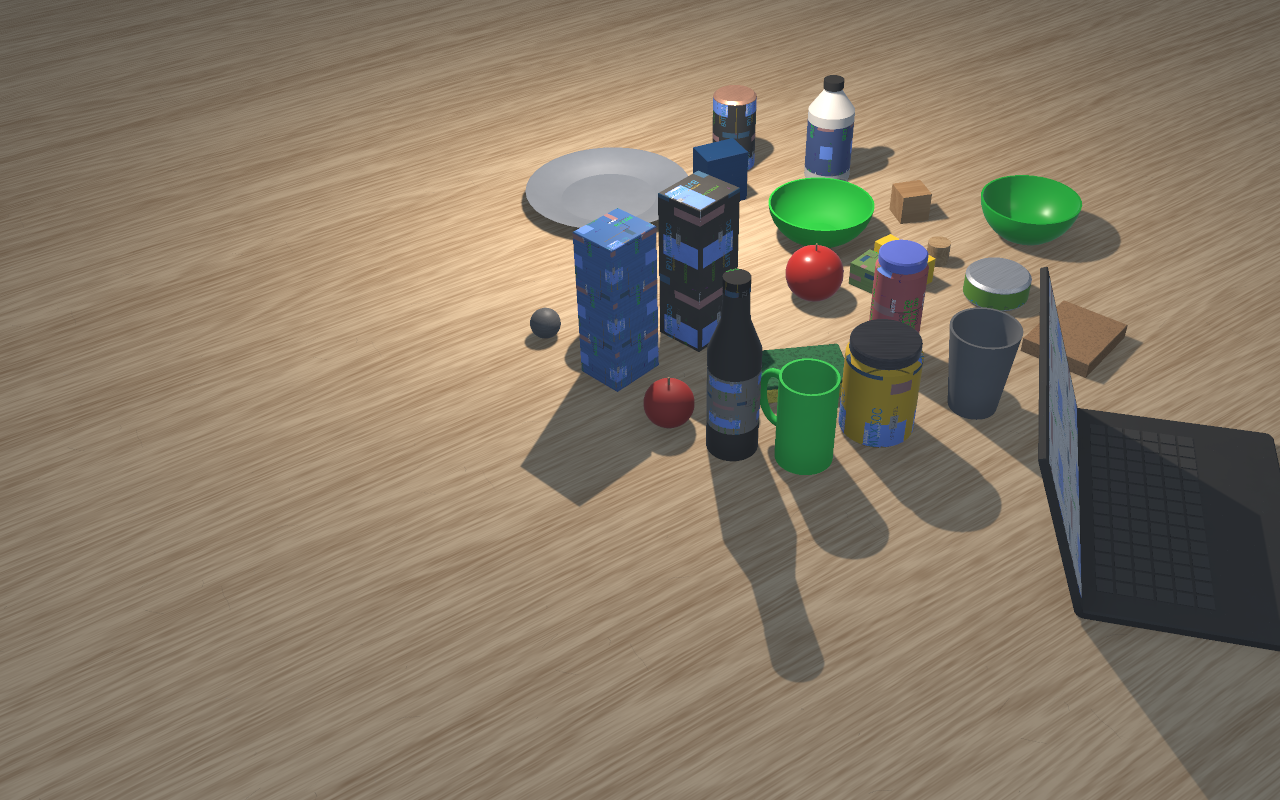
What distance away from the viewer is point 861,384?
1.371 metres

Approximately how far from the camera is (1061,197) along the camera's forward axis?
1.772 metres

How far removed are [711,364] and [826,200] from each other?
56.9 centimetres

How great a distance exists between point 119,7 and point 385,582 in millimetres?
1786

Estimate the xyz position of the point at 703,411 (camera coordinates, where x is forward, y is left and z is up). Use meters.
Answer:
(1.482, -0.076, -0.014)

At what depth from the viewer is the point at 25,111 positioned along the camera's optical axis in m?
2.164

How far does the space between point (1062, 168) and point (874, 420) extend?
0.760m

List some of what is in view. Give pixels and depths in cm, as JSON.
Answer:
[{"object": "bowl", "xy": [1029, 207], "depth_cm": 179.9}]

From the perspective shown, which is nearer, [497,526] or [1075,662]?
[1075,662]

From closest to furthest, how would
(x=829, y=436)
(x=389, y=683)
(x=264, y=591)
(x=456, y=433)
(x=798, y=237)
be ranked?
(x=389, y=683)
(x=264, y=591)
(x=829, y=436)
(x=456, y=433)
(x=798, y=237)

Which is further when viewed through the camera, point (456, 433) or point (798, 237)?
point (798, 237)

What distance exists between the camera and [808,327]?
63.37 inches

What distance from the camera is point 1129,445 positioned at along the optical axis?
1.397 meters

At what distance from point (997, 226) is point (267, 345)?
1002 millimetres

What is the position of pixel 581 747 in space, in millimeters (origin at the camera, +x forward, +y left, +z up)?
(1117, 53, -313)

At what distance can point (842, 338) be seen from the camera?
1589 millimetres

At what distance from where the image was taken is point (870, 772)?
109.0 cm

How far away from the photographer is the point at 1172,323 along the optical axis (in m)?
1.598
